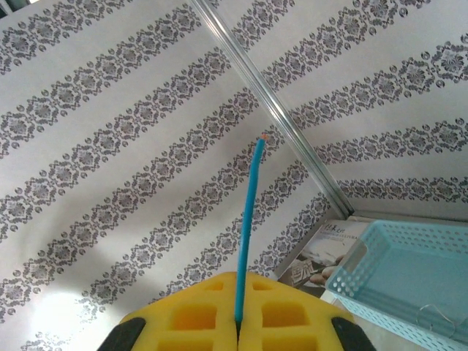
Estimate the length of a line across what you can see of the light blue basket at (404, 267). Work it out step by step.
Physical span: about 22.6 cm
Edges: (397, 221), (397, 333)
Apparent span = 333 - 221 = 112 px
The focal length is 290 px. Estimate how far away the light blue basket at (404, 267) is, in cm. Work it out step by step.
Depth = focal length * physical span / apparent span = 290 * 22.6 / 112 = 58.5 cm
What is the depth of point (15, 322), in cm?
61.5
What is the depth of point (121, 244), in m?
0.698
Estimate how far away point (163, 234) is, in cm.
73.7
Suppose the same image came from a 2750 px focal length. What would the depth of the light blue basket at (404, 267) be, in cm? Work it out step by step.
Depth = focal length * physical span / apparent span = 2750 * 22.6 / 112 = 554.9 cm
